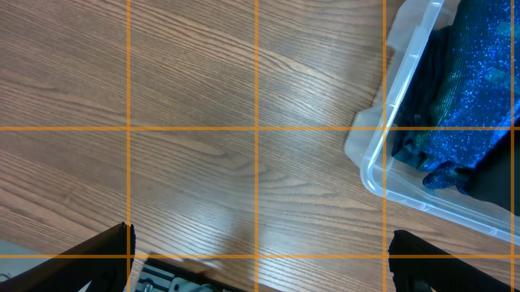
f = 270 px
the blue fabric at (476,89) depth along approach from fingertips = 19 cm
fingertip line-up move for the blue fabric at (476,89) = right 22 cm / up 1 cm
